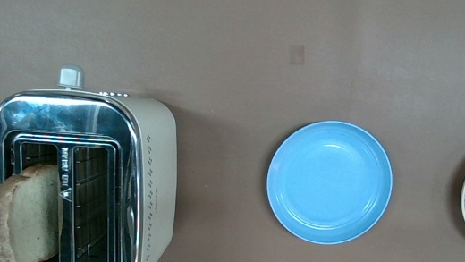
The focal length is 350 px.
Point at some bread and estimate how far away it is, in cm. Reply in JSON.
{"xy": [26, 218], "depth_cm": 34.6}
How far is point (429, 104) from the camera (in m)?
0.556
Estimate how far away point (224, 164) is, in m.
0.553
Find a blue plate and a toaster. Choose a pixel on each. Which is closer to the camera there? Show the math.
Blue plate: pixel (330, 173), depth ≈ 55.6 cm
Toaster: pixel (109, 141), depth ≈ 35.7 cm
Compare the depths: 35.7 < 55.6
Closer: toaster
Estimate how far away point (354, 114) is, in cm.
55.2
